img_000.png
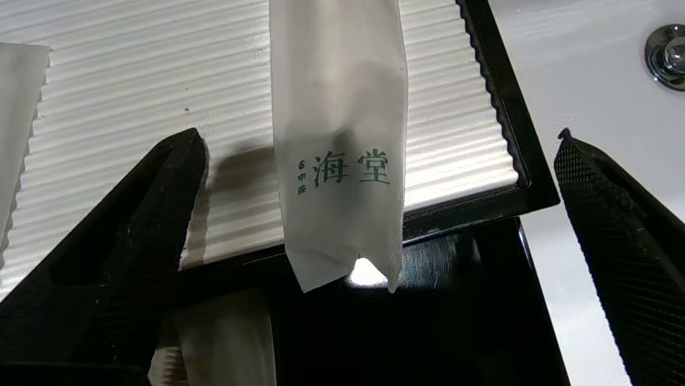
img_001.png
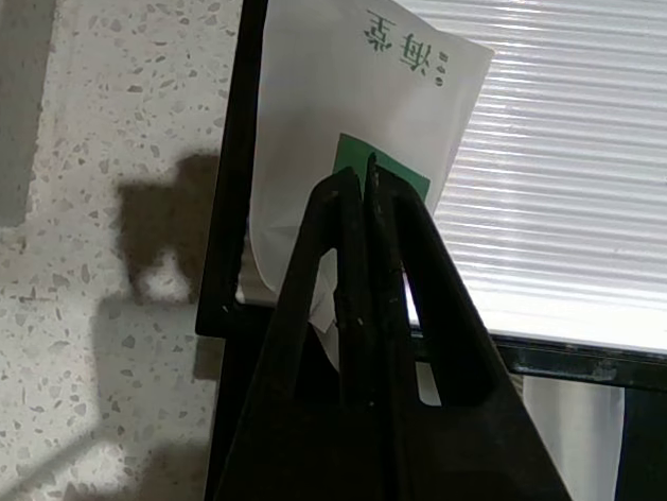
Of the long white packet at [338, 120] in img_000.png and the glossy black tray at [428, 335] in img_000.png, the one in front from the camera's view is the long white packet.
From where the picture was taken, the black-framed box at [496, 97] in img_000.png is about 138mm away.
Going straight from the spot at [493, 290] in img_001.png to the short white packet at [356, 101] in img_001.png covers 64mm.
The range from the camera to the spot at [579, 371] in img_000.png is 299mm.
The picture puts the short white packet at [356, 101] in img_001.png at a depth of 141mm.
